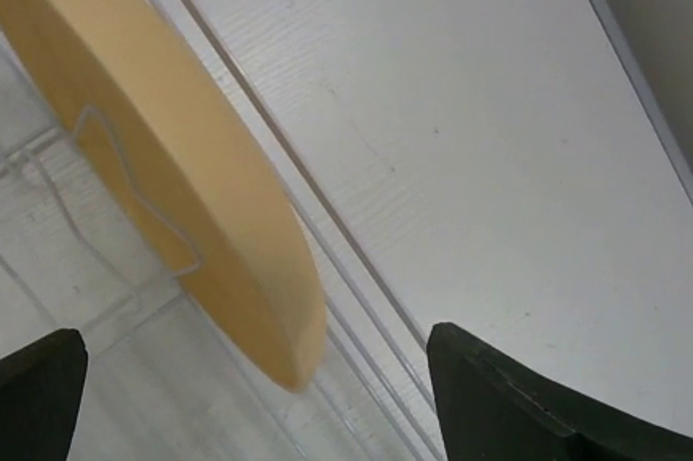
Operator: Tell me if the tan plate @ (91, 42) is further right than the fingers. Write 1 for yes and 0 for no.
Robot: 0
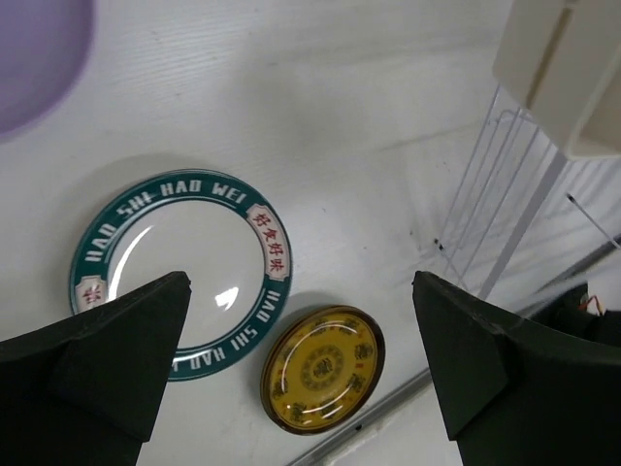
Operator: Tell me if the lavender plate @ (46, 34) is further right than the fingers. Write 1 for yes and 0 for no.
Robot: 0
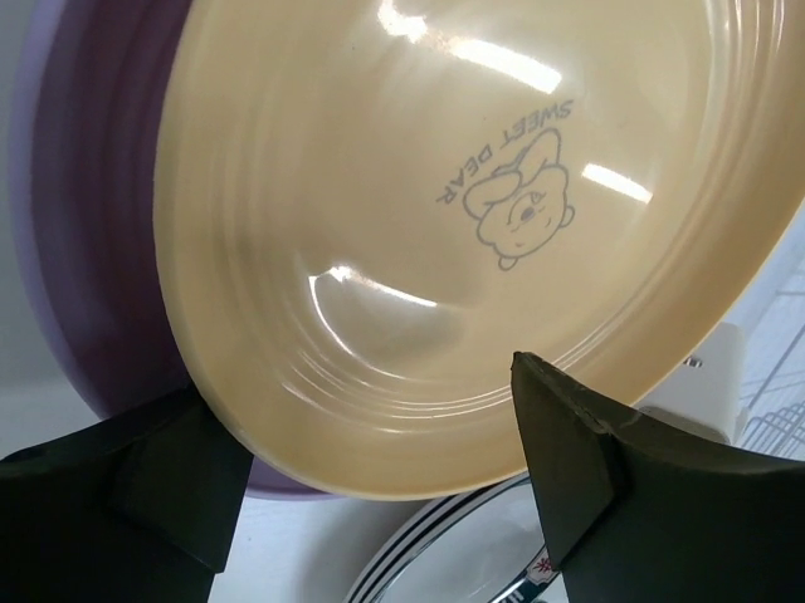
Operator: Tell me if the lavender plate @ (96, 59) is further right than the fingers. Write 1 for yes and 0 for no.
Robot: 0
